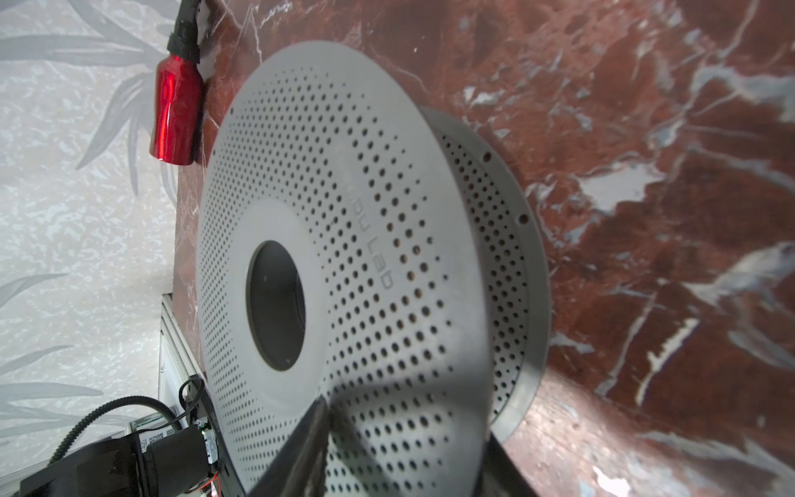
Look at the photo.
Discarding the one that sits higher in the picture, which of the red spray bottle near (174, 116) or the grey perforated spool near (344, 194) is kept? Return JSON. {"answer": "the grey perforated spool"}
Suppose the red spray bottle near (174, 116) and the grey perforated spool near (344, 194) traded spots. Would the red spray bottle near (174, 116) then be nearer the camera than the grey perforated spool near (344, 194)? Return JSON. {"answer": "yes"}
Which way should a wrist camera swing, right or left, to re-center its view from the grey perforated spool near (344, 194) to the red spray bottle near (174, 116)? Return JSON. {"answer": "left"}
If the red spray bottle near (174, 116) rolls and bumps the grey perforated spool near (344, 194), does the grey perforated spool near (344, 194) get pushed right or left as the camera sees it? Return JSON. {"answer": "right"}
